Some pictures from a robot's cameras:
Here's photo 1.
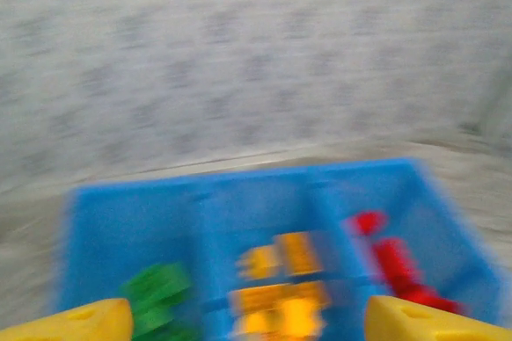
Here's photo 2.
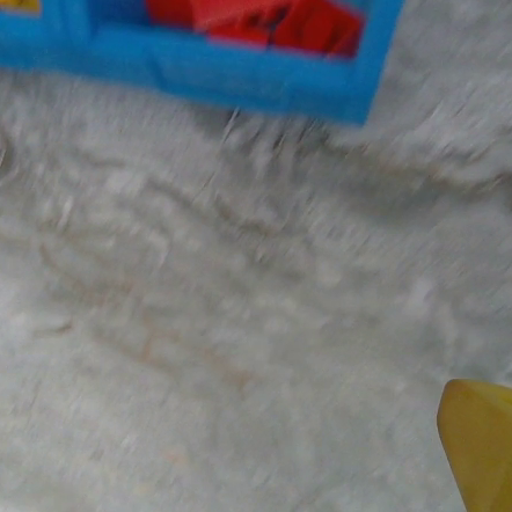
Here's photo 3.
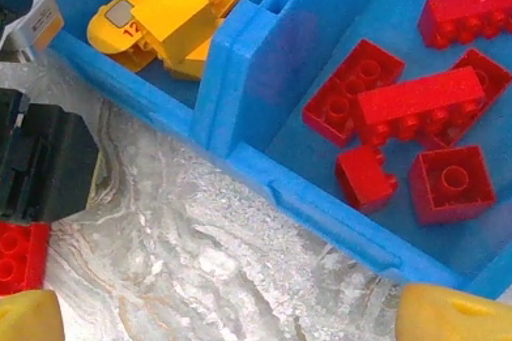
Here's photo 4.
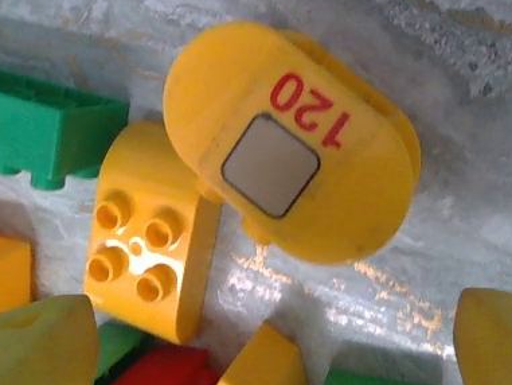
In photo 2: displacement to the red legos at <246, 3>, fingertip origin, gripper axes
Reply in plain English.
That's 1.8 centimeters to the right, 8.2 centimeters up and 20.5 centimeters forward.
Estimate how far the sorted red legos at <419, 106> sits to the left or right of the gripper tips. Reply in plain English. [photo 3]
10.2 centimeters to the right, roughly.
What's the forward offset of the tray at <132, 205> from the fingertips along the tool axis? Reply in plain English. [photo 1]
31.0 centimeters in the pointing direction.
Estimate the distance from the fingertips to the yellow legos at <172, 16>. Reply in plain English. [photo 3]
I'd put it at 23.3 centimeters.
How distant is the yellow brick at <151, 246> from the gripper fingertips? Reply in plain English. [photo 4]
Approximately 5.8 centimeters.
